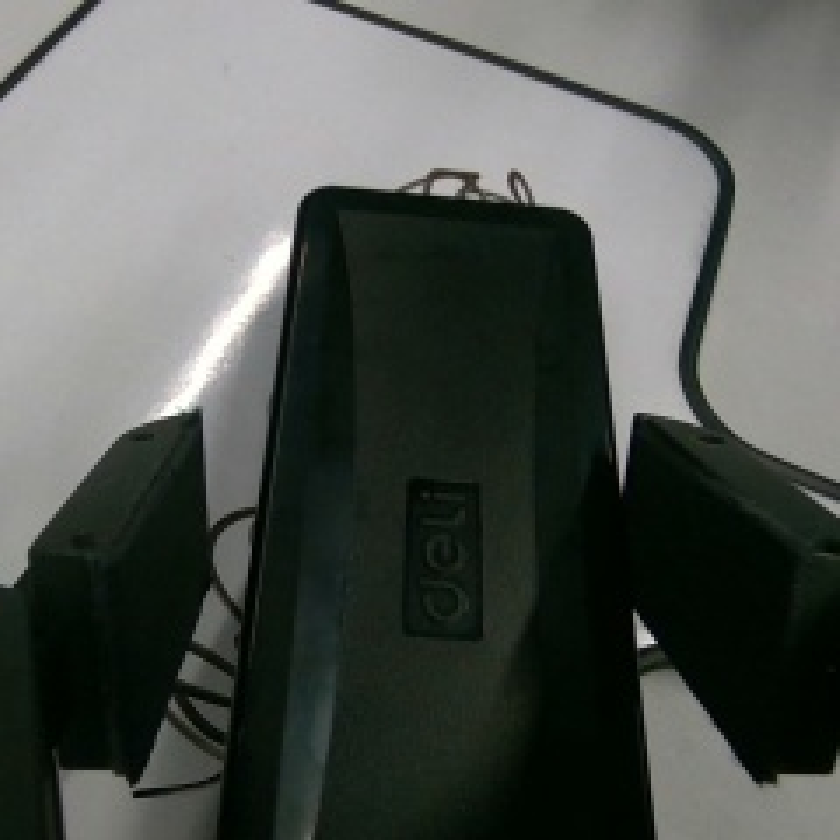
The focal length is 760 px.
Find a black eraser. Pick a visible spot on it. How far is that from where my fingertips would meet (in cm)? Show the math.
Where the fingertips would meet: pixel (415, 470), depth ≈ 11.4 cm
Black eraser: pixel (428, 526), depth ≈ 9.0 cm
Ahead = object depth - fingertip depth = 9.0 - 11.4 = -2.4 cm
Right of the fingertips ≈ 0.0 cm
Down from the fingertips ≈ 0.5 cm
Total distance = √(ahead² + right² + down²) = √((-2.4)² + 0.0² + 0.5²) = 2.5 cm
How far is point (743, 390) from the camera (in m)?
0.15
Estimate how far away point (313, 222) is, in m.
0.11
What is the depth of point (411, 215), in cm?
11.3
